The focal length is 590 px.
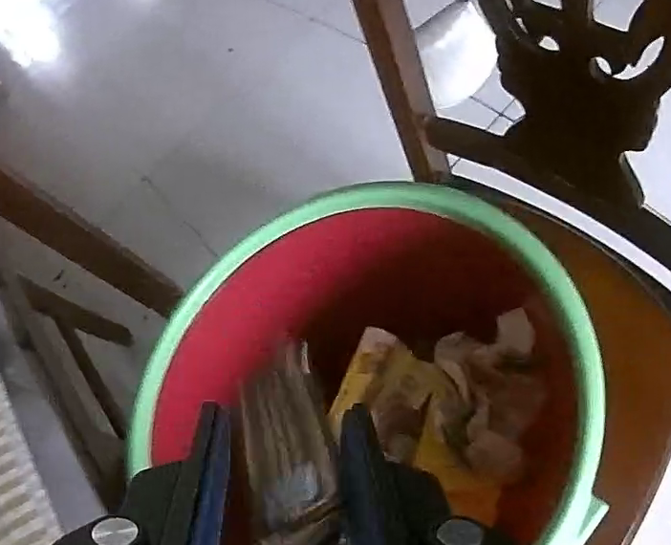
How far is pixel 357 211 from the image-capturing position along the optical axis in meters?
0.32

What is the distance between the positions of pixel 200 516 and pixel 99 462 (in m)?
0.24

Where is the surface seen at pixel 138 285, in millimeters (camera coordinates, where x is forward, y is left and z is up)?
(1025, 356, -23)

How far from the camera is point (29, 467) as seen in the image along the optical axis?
236mm

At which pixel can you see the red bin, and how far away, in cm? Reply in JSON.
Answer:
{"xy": [469, 200], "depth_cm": 28.9}

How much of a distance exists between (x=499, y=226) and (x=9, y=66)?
228.6cm

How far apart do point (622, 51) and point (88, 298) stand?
3.916 ft

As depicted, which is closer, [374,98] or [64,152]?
[374,98]

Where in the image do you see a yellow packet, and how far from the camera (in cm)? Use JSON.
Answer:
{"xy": [400, 388], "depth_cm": 36.8}

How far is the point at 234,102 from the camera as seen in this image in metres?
1.36

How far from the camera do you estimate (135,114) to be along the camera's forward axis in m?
1.49

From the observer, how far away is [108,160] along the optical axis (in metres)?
1.45

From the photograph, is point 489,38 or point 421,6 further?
point 421,6

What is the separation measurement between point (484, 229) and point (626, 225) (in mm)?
236

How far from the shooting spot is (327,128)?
1.23 metres

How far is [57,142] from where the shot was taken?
1.58m

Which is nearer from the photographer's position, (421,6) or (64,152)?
(421,6)

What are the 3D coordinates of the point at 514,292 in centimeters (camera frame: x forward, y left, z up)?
(30.8, -9.7, -1.0)

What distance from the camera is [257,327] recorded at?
1.233ft

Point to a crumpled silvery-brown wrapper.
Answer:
(286,467)
